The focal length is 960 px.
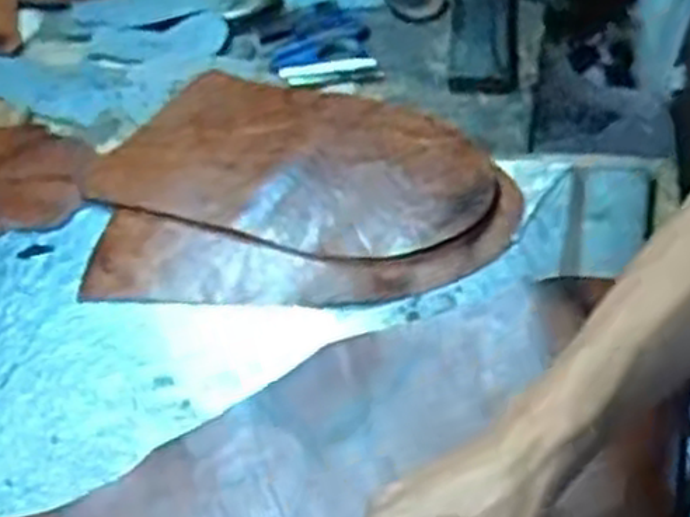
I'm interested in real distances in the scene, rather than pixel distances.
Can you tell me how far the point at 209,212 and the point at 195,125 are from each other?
0.11 m

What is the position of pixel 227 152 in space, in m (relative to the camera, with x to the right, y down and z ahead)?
(-0.088, -0.080, 0.759)

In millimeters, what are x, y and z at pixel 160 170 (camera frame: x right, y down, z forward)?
(-138, -65, 752)

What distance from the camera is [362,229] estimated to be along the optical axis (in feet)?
2.23

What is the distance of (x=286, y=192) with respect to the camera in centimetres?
71.8

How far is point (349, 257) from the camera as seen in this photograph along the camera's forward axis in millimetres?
670

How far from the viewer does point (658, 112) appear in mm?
1096

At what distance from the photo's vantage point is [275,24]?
0.88 metres

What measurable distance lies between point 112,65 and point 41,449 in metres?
0.40

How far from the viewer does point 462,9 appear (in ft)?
2.88

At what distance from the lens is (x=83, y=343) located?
0.67 m

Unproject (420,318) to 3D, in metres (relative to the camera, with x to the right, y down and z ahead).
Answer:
(0.051, 0.041, 0.631)

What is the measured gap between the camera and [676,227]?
1.483 ft

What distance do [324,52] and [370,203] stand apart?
0.22 metres

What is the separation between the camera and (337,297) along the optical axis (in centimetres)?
65.5
